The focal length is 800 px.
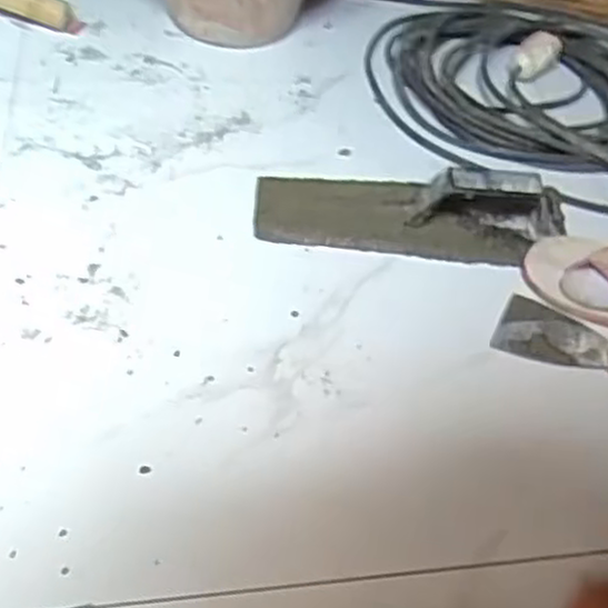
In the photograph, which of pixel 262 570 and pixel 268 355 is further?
pixel 268 355

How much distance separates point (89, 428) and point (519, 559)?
315 millimetres

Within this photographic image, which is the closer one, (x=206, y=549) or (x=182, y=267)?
(x=206, y=549)

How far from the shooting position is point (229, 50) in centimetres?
98.6

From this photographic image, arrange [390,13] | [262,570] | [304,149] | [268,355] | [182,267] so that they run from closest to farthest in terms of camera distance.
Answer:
[262,570]
[268,355]
[182,267]
[304,149]
[390,13]

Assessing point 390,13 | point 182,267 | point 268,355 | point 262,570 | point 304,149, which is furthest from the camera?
point 390,13

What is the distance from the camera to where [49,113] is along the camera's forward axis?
0.860 m

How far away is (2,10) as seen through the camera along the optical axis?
3.224 ft

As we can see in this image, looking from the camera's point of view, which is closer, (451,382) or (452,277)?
(451,382)

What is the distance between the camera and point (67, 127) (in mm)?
848

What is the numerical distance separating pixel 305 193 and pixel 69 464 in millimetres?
361

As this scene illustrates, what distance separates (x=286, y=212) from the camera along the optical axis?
2.493 feet

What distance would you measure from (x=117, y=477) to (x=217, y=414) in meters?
0.087

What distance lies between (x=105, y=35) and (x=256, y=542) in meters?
0.711

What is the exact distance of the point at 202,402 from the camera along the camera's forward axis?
0.601m

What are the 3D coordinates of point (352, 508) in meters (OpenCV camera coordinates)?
(0.034, 0.143, 0.551)

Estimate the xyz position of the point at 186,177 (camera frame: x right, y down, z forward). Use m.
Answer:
(-0.117, -0.125, 0.802)

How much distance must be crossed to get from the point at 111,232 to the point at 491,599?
454 mm

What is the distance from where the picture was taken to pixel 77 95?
884mm

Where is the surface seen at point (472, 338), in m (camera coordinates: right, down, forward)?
(0.145, 0.030, 0.678)

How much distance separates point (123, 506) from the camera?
21.04 inches

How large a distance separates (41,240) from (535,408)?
1.472 feet

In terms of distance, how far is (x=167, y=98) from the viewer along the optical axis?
2.957 ft
